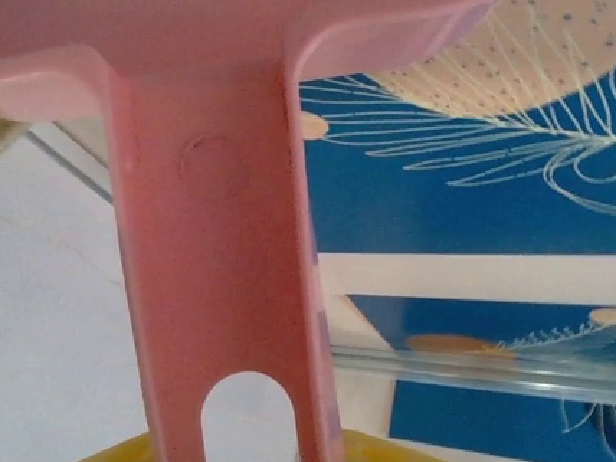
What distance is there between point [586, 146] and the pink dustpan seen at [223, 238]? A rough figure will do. Looks like 40 cm.
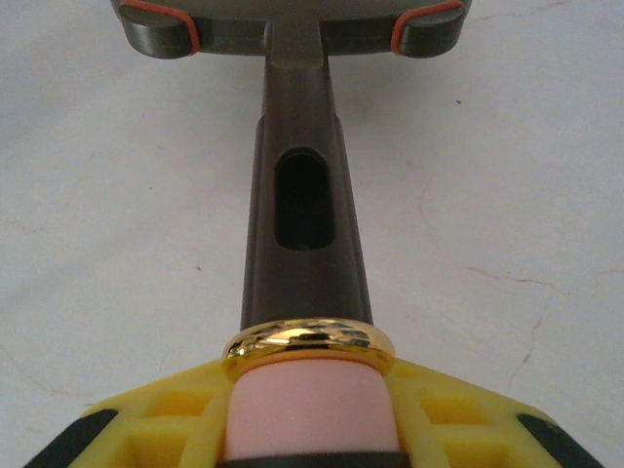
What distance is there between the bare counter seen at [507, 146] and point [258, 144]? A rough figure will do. Looks like 16 cm.
